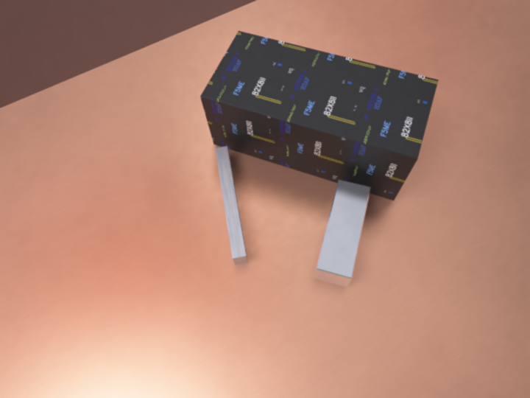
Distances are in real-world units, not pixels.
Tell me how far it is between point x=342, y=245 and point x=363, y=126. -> 10cm
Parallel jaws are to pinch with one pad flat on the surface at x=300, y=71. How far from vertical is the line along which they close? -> 0°
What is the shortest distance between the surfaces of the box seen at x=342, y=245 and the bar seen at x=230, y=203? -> 6cm
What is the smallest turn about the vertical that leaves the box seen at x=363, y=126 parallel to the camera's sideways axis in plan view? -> 22°
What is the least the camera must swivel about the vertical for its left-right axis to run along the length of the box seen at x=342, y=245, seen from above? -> 73°
